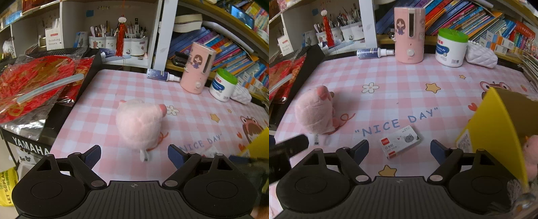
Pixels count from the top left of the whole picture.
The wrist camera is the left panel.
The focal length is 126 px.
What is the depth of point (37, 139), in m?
0.162
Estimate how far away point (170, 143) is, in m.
0.250
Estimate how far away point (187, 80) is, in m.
0.387
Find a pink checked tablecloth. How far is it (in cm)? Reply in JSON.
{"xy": [104, 94], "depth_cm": 34.1}
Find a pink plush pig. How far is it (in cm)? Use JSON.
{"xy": [141, 123], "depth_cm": 18.4}
